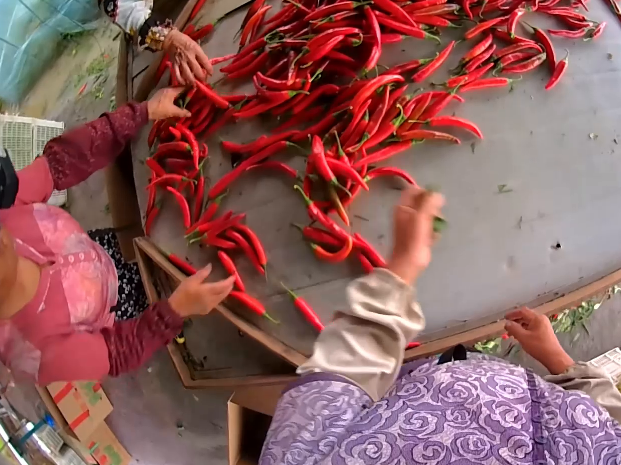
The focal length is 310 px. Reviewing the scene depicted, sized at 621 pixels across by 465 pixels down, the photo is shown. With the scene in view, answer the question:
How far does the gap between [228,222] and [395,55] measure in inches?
20.48

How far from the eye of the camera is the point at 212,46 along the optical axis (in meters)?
0.707

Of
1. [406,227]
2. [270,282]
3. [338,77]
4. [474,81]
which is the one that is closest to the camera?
[406,227]

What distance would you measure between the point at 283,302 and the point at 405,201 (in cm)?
37.6

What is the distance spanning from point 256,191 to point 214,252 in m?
0.189

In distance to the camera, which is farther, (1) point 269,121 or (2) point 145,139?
(2) point 145,139

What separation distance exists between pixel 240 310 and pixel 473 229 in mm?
552

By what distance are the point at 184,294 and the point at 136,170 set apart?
1.454 ft

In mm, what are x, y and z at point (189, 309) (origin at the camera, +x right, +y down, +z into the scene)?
(-264, 162, 611)

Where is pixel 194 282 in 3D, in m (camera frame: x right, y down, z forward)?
(-0.247, 0.104, 0.617)

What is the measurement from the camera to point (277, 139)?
64.9 centimetres

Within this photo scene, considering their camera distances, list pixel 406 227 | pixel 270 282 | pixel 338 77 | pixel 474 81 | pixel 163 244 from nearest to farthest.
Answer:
pixel 406 227, pixel 474 81, pixel 338 77, pixel 270 282, pixel 163 244

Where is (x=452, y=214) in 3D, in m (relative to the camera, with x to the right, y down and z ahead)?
(0.282, -0.036, 0.573)

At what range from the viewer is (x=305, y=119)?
627 mm

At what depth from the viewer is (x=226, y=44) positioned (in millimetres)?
694

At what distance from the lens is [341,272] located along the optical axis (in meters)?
0.638

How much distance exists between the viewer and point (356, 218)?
63.6cm

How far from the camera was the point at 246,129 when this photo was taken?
0.692m

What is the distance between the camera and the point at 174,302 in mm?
607

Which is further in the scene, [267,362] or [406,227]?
[267,362]

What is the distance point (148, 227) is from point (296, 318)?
0.492 meters

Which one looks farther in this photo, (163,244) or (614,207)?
(163,244)

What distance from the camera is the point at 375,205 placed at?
0.612 meters
